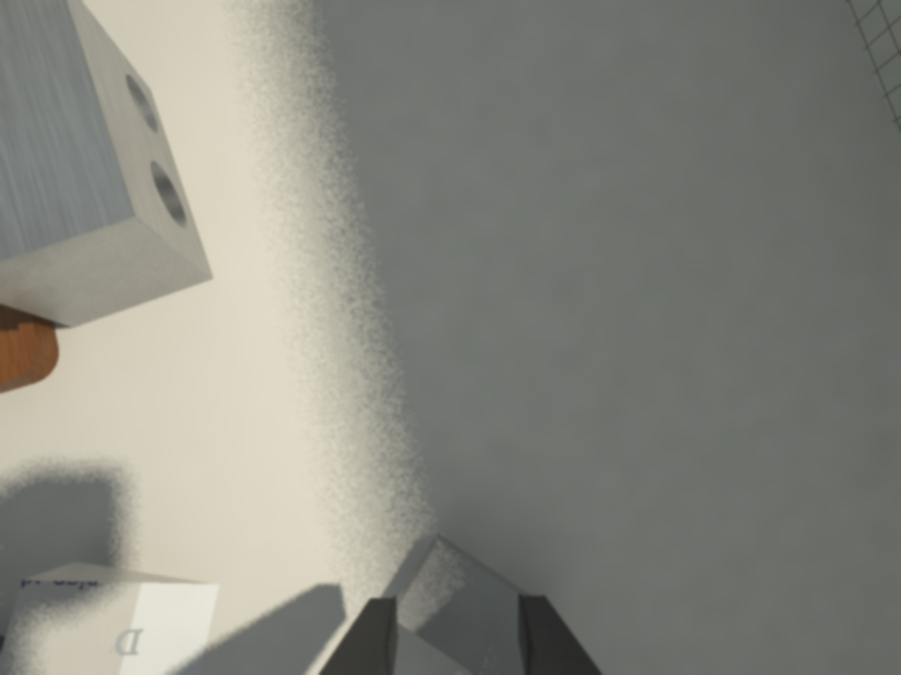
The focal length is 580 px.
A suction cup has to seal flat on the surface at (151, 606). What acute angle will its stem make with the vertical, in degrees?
28
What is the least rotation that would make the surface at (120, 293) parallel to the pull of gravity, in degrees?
0
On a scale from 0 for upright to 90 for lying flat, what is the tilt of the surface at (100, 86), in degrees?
0
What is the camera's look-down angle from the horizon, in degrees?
79
